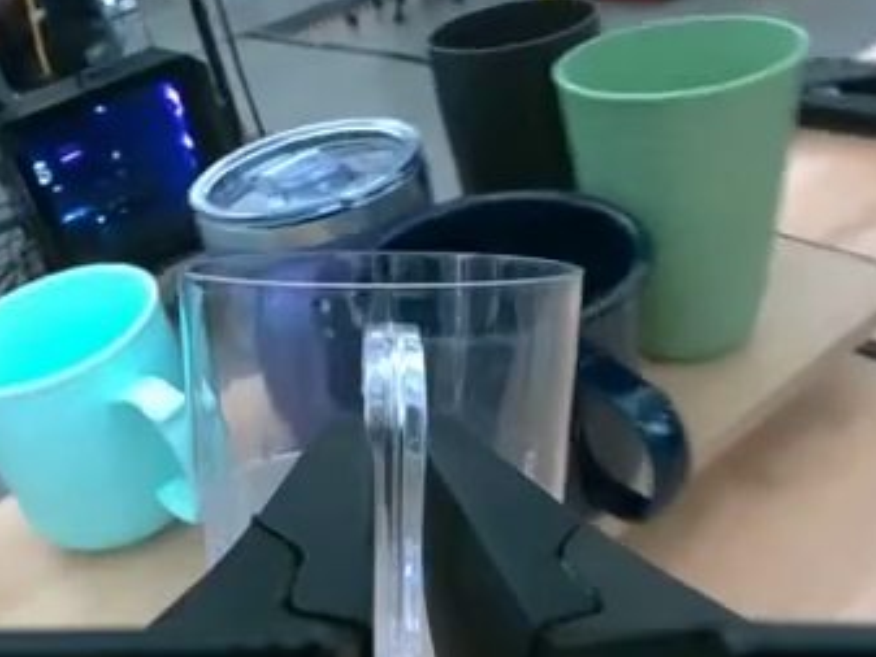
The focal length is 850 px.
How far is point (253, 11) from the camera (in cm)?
487.0
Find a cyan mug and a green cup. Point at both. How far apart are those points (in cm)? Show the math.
Cyan mug: pixel (74, 437), depth ≈ 29.0 cm
Green cup: pixel (682, 167), depth ≈ 28.8 cm
Difference in the image plane ≈ 22.9 cm
Depth difference = 29.0 - 28.8 = 0.2 cm
Distance = √(difference in the image plane² + depth difference²) = √(22.9² + 0.2²) = 22.9 cm
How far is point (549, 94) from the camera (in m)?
0.343
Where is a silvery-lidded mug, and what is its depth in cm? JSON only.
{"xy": [310, 188], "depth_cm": 33.6}
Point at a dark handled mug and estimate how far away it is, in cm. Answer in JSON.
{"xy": [612, 255], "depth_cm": 28.2}
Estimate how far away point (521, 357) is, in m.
0.129
